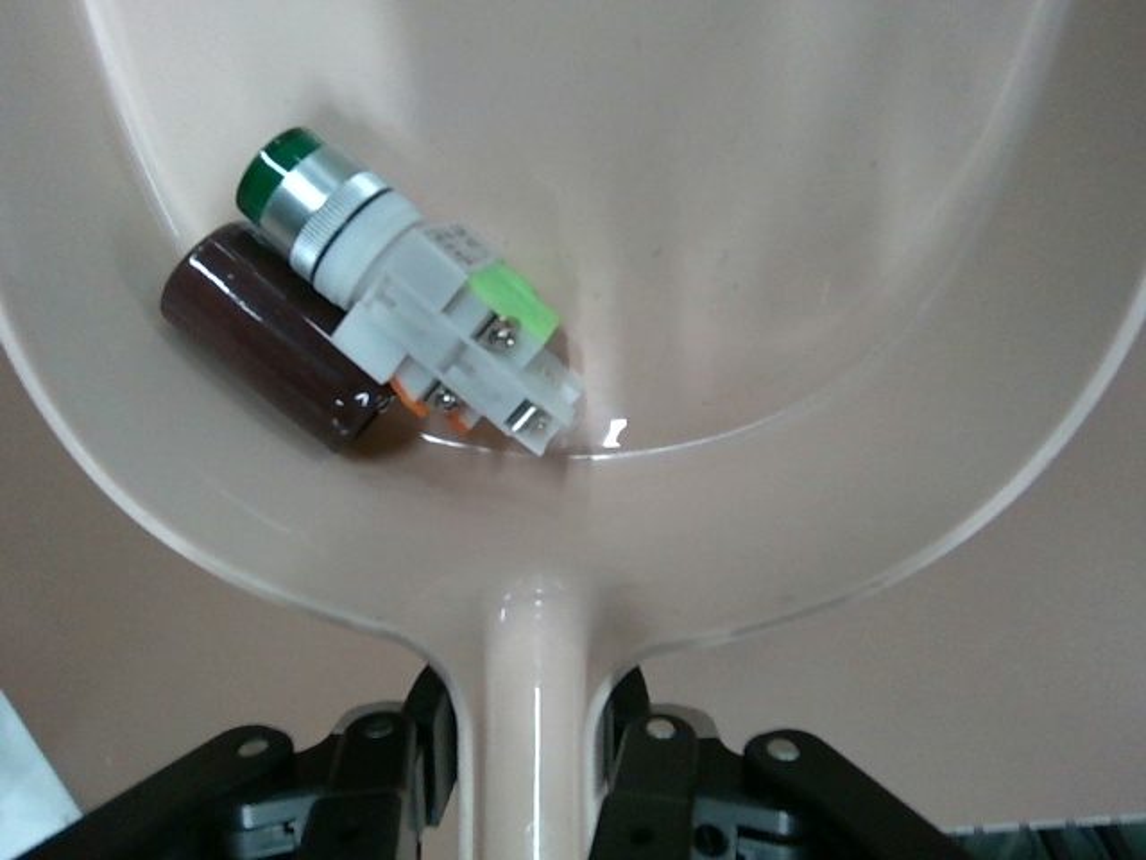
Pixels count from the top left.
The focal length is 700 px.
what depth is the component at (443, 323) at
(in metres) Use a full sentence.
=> From the viewpoint of this photo, the component at (443, 323) is 0.146 m away.
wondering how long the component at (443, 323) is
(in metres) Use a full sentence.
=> Based on the photo, the length of the component at (443, 323) is estimated at 0.082 m.
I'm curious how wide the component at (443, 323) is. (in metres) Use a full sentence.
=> The width across the component at (443, 323) works out to 0.037 m.
